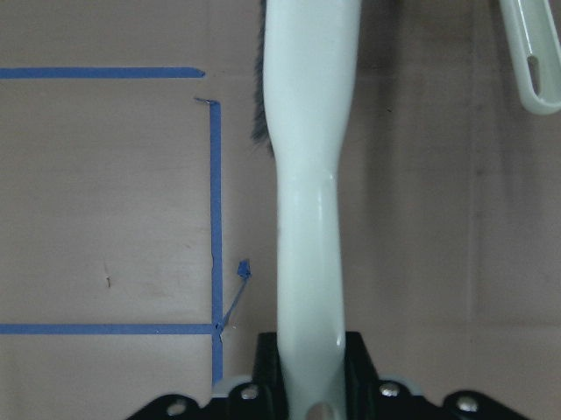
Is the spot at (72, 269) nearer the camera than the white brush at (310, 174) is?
no
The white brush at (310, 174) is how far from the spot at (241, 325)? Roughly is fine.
27 centimeters
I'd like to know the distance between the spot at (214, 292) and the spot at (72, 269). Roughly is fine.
14 centimeters
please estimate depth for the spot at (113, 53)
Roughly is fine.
38 centimeters
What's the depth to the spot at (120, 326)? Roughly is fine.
38 centimeters
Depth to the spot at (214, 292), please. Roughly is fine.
38 centimeters
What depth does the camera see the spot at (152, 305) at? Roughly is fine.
38 centimeters
